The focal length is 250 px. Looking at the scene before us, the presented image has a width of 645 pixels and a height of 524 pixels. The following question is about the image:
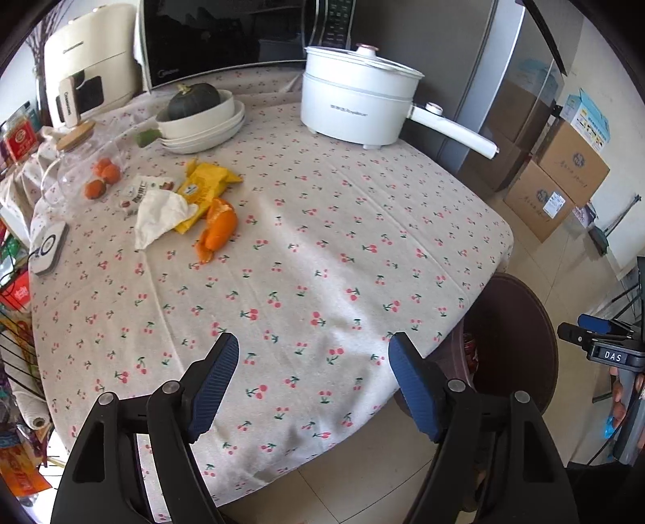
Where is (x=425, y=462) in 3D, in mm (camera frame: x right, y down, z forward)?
(253, 438, 399)

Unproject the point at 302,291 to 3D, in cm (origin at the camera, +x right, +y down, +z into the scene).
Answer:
(-1.3, 2.0, 25.4)

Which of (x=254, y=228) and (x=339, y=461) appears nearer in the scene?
(x=254, y=228)

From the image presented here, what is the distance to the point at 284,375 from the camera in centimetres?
20.3

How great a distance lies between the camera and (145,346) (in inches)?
7.69

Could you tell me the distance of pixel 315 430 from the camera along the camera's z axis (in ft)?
0.610

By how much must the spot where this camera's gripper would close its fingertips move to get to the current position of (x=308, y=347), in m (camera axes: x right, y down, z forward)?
(-0.006, 0.034, 0.089)

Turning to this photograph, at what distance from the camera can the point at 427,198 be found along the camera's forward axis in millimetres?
364

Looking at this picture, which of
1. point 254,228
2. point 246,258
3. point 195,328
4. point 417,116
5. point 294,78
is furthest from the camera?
point 294,78

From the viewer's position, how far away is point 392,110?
0.363 metres

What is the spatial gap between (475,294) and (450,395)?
0.835 ft

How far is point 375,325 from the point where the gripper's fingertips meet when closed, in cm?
11.1

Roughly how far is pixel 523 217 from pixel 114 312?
156.1cm

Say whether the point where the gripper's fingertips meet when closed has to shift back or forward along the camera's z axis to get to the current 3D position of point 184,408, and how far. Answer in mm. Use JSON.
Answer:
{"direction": "back", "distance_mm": 68}

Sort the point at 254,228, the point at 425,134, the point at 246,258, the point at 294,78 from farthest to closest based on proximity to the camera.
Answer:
the point at 425,134 → the point at 294,78 → the point at 254,228 → the point at 246,258

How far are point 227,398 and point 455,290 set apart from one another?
0.881 feet

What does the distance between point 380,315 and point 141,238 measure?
11.45 inches

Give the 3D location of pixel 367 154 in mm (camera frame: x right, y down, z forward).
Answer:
(98, -218, 418)

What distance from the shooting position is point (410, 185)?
37.8cm

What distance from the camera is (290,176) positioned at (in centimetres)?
34.4

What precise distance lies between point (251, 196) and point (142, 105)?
0.365 meters

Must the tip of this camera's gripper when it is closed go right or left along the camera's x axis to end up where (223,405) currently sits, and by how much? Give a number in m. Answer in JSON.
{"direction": "left", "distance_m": 0.079}

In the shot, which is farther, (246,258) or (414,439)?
(414,439)

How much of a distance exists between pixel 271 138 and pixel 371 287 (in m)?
0.343

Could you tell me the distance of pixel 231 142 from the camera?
38.8 centimetres

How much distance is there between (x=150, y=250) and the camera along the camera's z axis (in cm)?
25.4

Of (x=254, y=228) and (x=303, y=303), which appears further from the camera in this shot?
(x=254, y=228)
